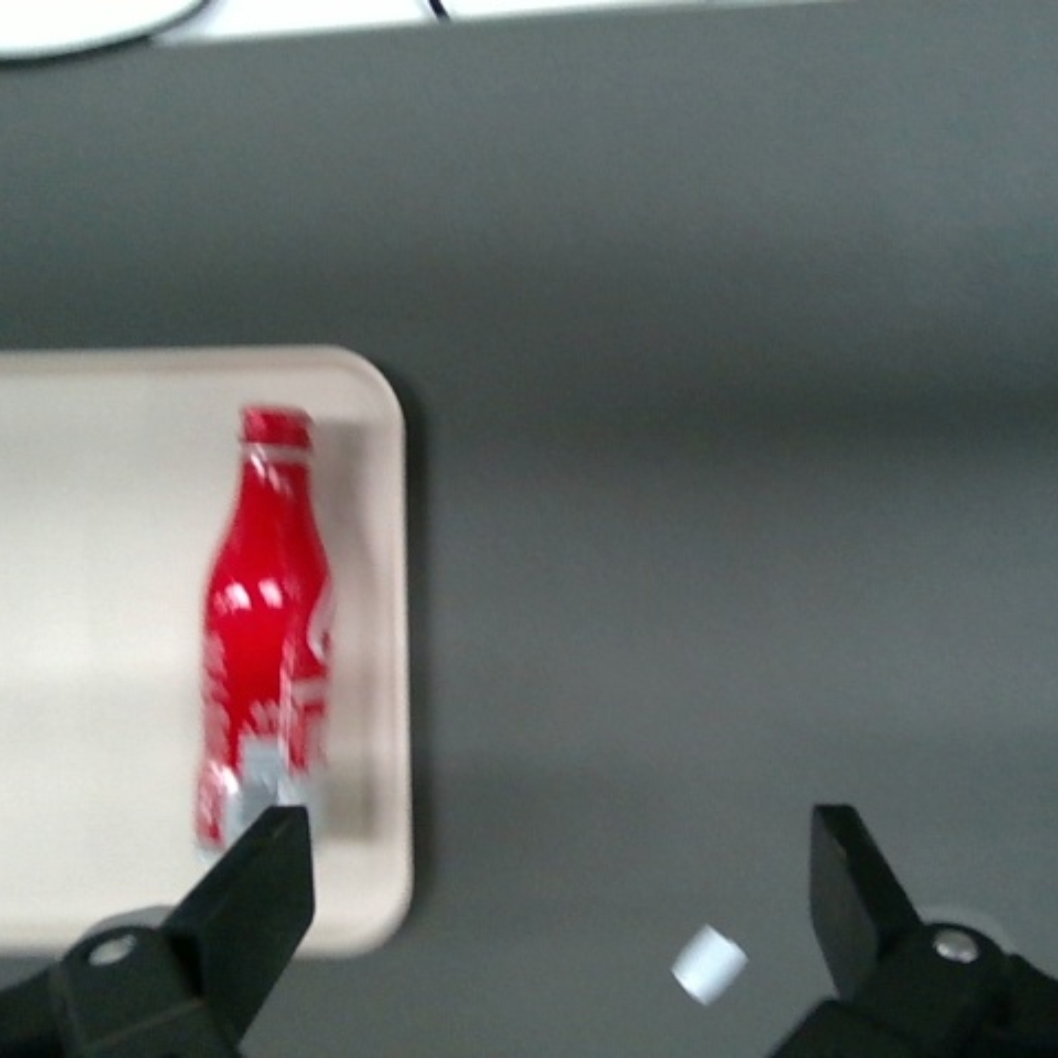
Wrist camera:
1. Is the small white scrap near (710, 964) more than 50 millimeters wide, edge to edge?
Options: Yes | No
No
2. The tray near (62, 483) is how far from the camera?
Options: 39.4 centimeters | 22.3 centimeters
39.4 centimeters
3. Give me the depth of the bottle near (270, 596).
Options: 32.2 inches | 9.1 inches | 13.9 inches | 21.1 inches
13.9 inches
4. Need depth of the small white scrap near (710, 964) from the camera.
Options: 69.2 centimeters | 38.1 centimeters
38.1 centimeters
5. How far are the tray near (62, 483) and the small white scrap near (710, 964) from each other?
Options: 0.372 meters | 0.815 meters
0.372 meters
